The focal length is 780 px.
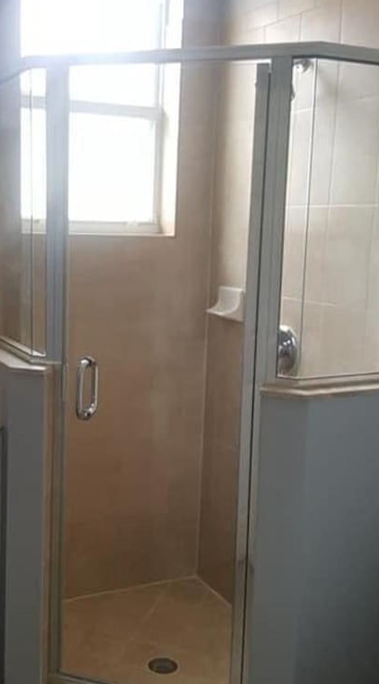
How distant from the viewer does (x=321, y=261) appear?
2297mm

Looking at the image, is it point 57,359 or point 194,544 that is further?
point 194,544

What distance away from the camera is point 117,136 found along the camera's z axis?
2.83 meters

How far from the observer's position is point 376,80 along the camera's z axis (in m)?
2.13

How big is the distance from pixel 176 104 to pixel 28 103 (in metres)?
0.70

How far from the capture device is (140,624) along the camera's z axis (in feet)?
9.18

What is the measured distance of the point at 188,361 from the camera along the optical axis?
304cm

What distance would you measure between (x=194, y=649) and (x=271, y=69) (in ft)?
6.06

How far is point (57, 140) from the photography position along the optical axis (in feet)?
7.17

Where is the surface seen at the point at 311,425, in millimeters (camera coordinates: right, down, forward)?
(305, 210, 1971)

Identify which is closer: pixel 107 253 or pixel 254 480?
pixel 254 480

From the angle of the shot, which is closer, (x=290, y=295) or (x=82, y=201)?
(x=290, y=295)

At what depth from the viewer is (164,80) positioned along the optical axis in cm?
291

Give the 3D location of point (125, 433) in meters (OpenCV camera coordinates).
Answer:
(-0.25, 0.35, 3.00)

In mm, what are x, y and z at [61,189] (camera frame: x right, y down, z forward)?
(-363, -431, 2197)

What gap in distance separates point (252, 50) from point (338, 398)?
908 mm

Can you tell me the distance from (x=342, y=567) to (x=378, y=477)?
257 mm

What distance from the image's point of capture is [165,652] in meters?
2.61

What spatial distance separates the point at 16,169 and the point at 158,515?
1450 mm

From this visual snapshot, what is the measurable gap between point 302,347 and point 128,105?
3.97 feet

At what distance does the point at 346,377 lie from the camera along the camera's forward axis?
2098mm
